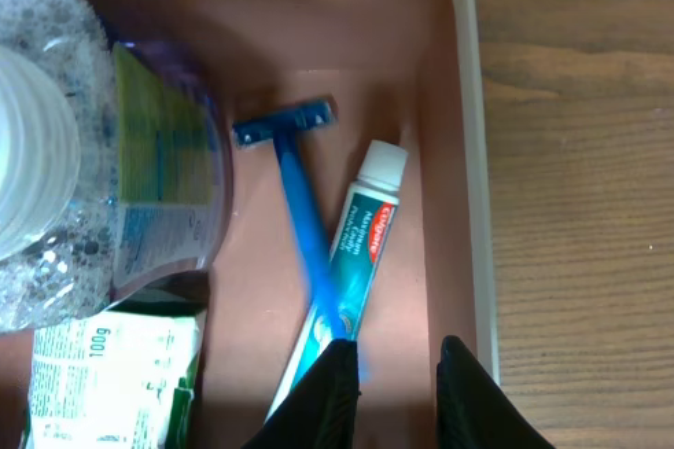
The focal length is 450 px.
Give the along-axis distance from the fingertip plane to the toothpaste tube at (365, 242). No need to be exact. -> 81 mm.
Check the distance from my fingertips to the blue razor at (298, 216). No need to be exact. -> 103 mm.
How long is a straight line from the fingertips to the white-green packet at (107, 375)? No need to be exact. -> 121 mm.
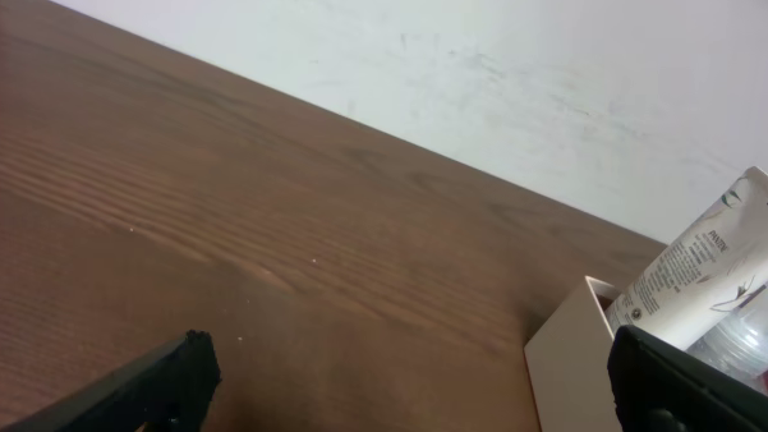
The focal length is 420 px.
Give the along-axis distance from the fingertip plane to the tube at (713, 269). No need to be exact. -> 121 mm.
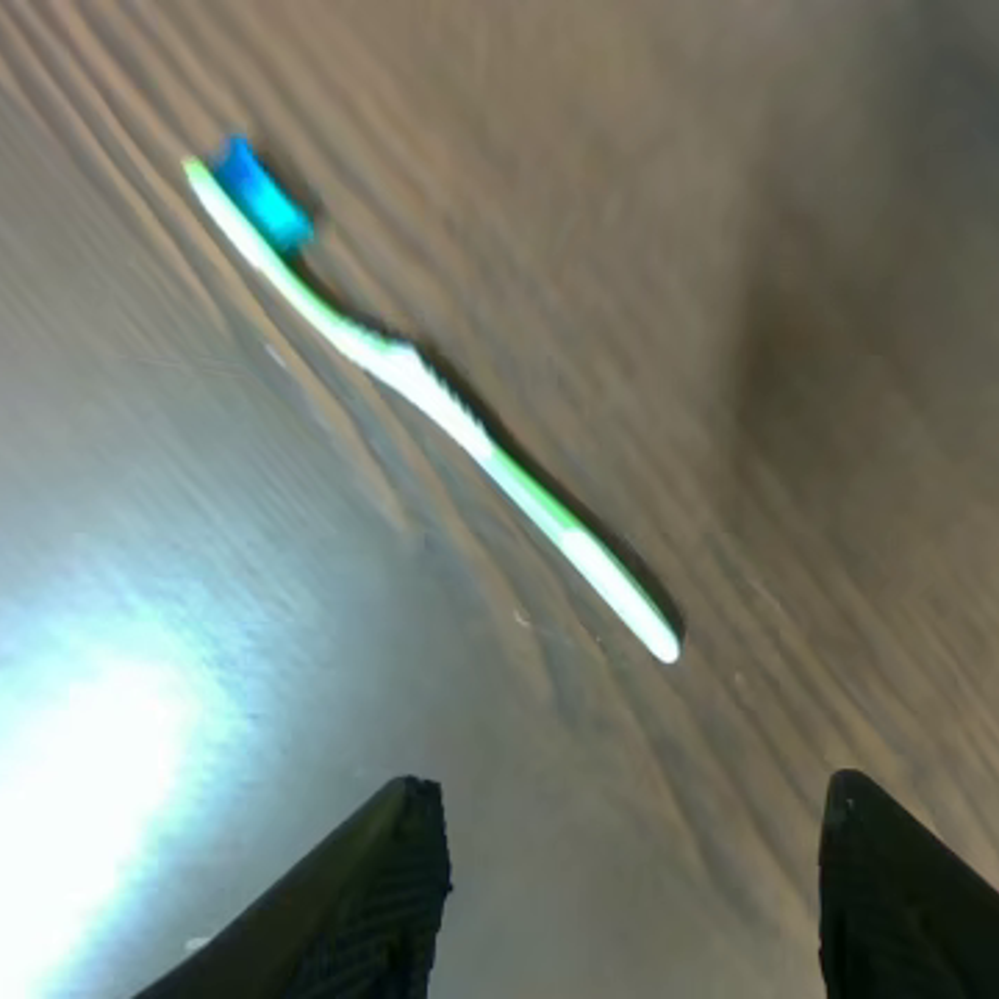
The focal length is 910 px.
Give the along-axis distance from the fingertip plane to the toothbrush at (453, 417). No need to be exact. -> 167 mm.
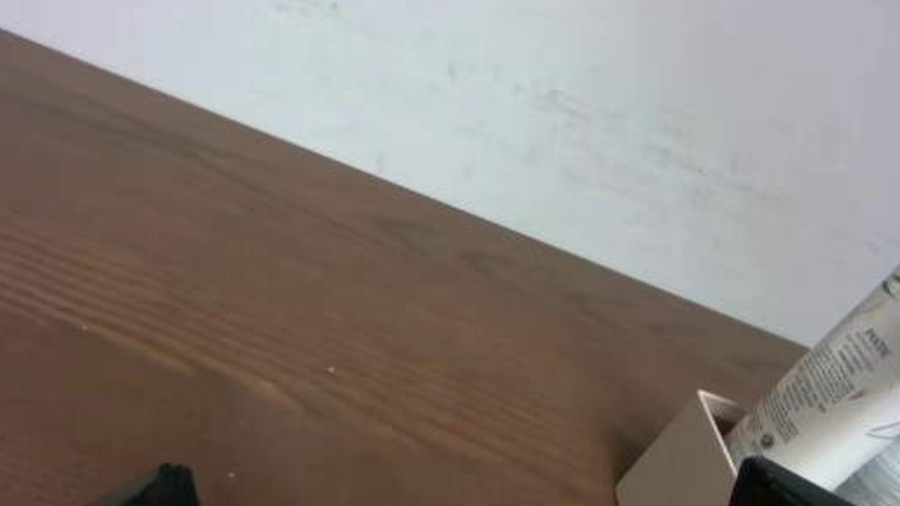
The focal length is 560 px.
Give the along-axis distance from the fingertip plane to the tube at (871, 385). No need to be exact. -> 119 mm.
